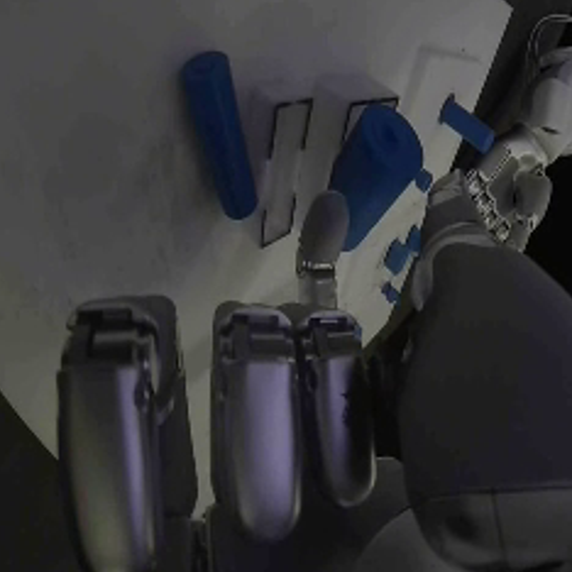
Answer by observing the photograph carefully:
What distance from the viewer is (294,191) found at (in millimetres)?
167

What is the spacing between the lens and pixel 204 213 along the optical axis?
0.450 feet

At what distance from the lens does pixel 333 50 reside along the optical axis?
13.2cm

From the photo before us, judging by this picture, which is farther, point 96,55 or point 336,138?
point 336,138

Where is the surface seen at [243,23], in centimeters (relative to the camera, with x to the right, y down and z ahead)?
(-1.8, -7.0, 9.9)

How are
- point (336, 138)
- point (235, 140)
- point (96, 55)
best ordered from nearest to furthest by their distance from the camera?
point (96, 55) < point (235, 140) < point (336, 138)

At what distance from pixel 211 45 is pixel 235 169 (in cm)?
3.5

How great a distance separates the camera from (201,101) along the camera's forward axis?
3.67 inches

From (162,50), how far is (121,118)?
0.02m

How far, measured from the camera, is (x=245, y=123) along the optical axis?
125 millimetres

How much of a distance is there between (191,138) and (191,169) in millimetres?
11

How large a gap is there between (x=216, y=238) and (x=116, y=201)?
0.170 ft

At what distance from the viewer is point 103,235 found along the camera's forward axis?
109mm

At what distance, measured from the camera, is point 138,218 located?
11.5 centimetres

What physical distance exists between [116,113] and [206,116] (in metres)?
0.03

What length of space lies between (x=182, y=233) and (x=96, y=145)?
49mm

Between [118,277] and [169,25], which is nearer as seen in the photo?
[169,25]

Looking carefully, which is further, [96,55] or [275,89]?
[275,89]

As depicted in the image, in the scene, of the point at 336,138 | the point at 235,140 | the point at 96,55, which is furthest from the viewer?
the point at 336,138

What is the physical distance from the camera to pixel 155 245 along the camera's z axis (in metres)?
0.13

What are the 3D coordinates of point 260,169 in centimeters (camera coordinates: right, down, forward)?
(-1.2, -4.0, 14.4)

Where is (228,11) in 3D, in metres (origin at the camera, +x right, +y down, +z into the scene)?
(-0.022, -0.070, 0.094)

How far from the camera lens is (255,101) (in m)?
0.12
